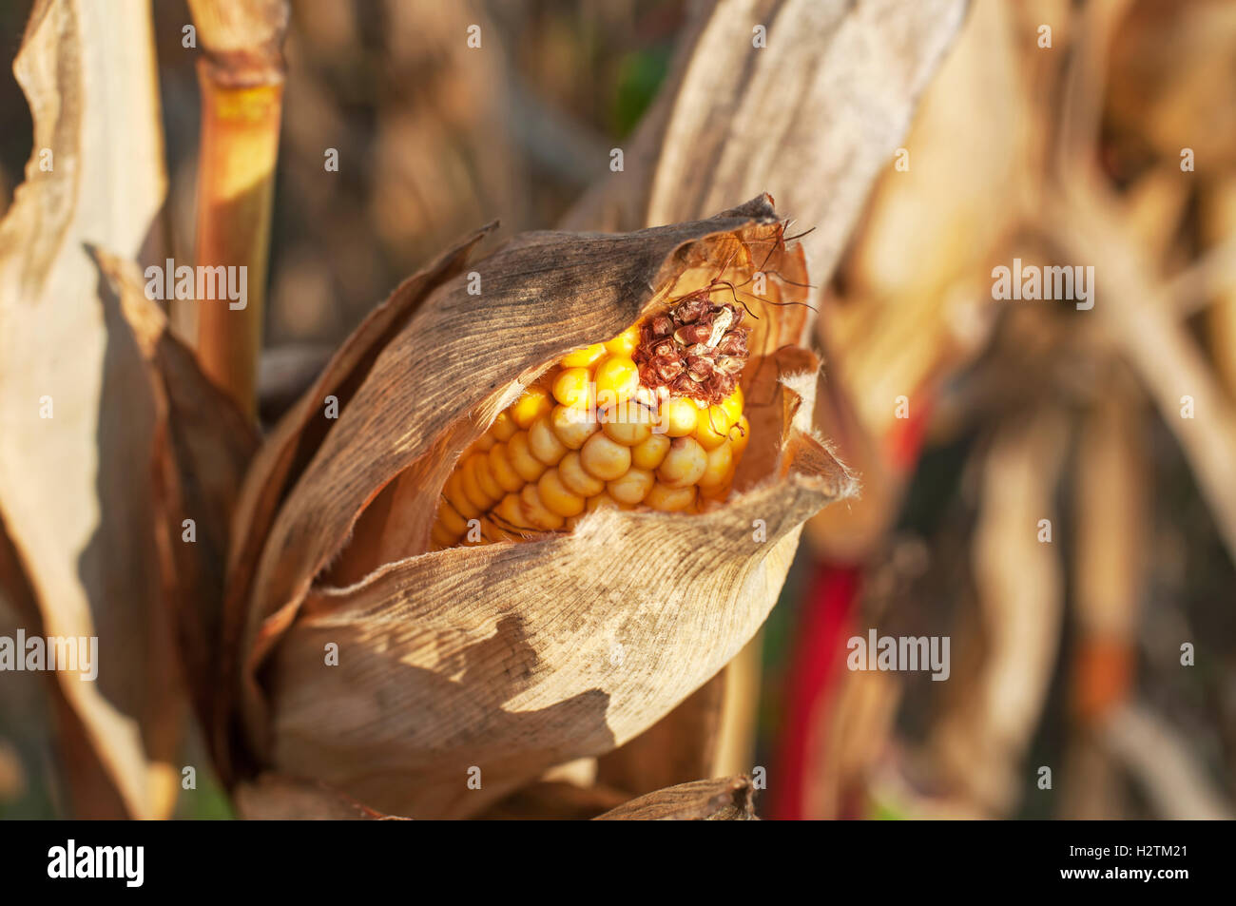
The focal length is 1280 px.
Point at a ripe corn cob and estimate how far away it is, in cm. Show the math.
Pixel: (610, 433)
Edges: (431, 536), (746, 356)
Size in pixels = √((746 - 431)² + (536 - 356)²) = 363 px
Real size ≈ 6.2 cm
Distance from the camera = focal length · real size / size in pixels = 1280 · 6.2 / 363 = 21.9 cm
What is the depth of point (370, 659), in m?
0.25
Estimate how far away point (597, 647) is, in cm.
21.7
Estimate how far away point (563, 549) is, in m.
0.20
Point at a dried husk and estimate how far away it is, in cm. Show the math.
Pixel: (506, 602)
Edges: (268, 765), (798, 251)
Size in pixels = √((798 - 268)² + (765 - 251)²) = 738 px
Real size ≈ 13.2 cm
Distance from the camera = focal length · real size / size in pixels = 1280 · 13.2 / 738 = 22.9 cm
